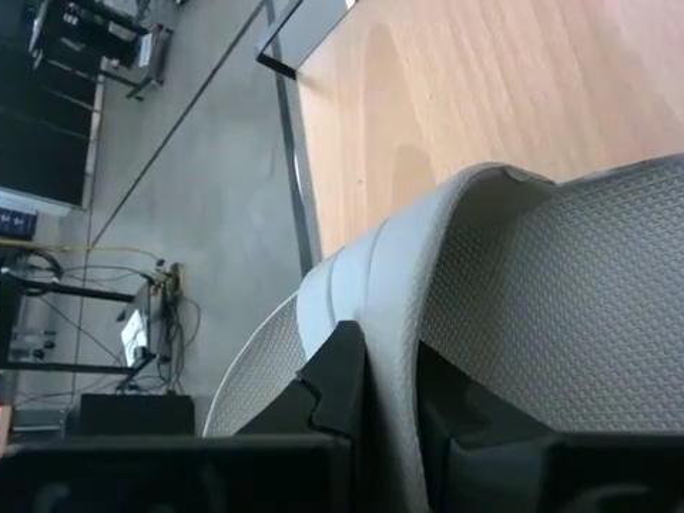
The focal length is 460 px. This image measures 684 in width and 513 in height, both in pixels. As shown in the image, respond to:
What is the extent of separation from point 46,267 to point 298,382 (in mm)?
2983

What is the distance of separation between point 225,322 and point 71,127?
12.163 feet

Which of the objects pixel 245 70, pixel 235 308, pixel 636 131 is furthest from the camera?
pixel 245 70

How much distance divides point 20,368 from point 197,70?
2.209 meters

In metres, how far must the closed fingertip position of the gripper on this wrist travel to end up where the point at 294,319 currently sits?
0.043

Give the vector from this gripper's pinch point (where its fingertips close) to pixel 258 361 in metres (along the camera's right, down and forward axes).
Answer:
(-0.034, 0.015, 0.045)

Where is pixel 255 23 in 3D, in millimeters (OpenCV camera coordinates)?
(-506, -1361, 2677)

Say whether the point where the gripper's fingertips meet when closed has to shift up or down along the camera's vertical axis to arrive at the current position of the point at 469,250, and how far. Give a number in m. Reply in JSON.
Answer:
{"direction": "up", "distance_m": 0.022}

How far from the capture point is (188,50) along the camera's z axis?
135.23 inches

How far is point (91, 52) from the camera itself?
4.036m

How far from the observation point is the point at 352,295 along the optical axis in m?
0.105

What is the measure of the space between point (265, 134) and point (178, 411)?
4.841 feet

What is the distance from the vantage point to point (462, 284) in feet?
0.413

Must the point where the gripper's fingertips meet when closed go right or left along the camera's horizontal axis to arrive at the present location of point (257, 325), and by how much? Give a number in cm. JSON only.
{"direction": "left", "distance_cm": 39.1}

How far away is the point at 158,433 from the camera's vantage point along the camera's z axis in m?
2.191

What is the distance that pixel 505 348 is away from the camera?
0.392 ft

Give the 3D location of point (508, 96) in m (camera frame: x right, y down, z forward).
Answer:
(0.066, -0.063, 0.185)

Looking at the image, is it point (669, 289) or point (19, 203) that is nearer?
point (669, 289)

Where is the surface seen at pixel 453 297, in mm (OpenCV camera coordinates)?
(30, 11, 126)

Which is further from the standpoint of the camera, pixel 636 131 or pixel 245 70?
pixel 245 70

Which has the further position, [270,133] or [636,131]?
[270,133]

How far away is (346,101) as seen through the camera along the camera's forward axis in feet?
0.874

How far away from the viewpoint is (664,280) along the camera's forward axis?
10.9 centimetres

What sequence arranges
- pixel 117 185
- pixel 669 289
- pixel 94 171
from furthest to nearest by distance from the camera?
pixel 94 171, pixel 117 185, pixel 669 289

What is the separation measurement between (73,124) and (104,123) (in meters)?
0.322

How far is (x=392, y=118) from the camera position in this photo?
0.763 ft
